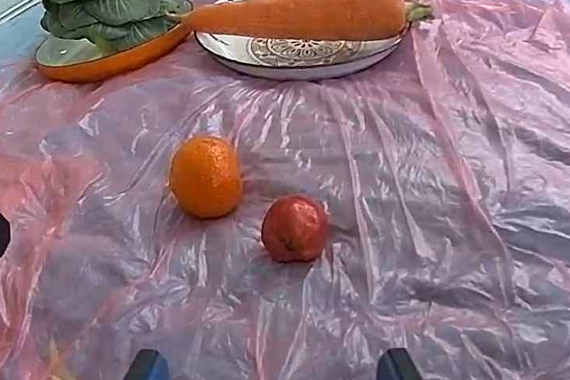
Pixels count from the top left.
In the camera's frame, what displacement brings the red fruit near <292, 232> to where the orange near <205, 179> is? Give left/right, up/down and forward/back.
1. 4.5 cm right, 2.9 cm down, 2.9 cm forward
2. 4.5 cm right, 2.9 cm up, 2.9 cm forward
3. 4.5 cm left, 2.9 cm up, 2.9 cm forward
4. 4.5 cm left, 2.9 cm down, 2.9 cm forward
Answer:
3.
Is the red fruit near <292, 232> too wide to fit between gripper fingers opened all the way to 1.8 cm?
1. No
2. Yes
Answer:
2.
Would the orange near <205, 179> be narrow enough to fit between fingers spread 2 cm apart?
1. Yes
2. No
Answer:
2.
